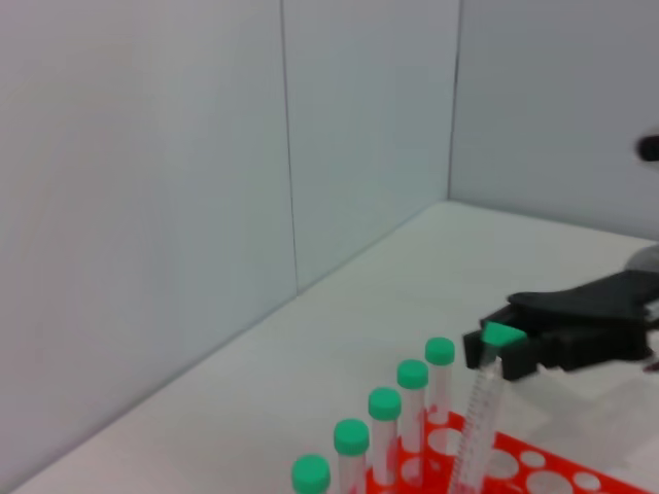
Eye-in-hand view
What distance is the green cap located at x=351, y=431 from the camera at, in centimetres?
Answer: It's about 36.5 centimetres away.
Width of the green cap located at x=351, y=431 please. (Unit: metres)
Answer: Around 0.020 metres, I'd say.
